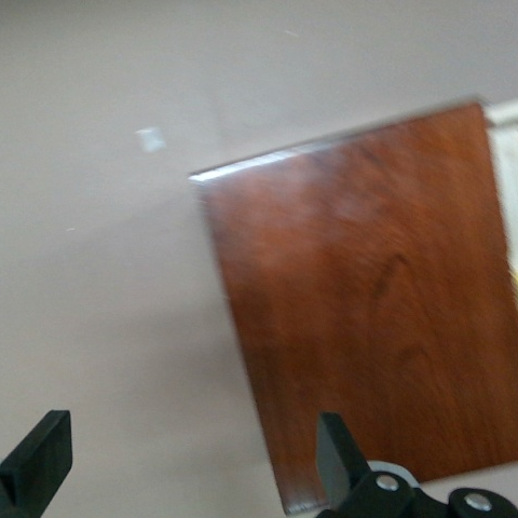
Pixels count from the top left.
### How far does the box at <380, 302> sit to either side of the jaws?
0.153 m to the right

### How much up-down offset separates the box at <380, 302> from the TCP's approach line in the tool frame?
0.009 m up

### How far must the end effector move forward until its tips are level with the box at <380, 302>?
about 0.213 m

